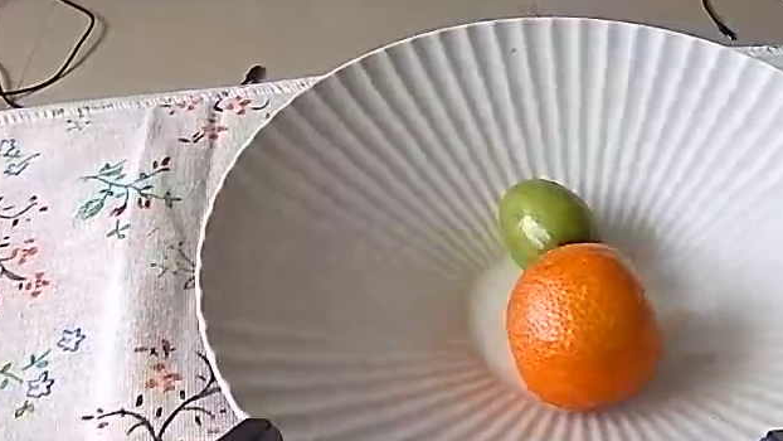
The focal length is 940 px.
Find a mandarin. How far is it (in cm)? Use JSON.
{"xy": [579, 315], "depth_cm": 22.3}
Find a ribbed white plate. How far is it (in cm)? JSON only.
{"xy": [355, 275], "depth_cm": 25.4}
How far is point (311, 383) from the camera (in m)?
0.216
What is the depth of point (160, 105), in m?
0.336
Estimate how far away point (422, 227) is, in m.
0.276
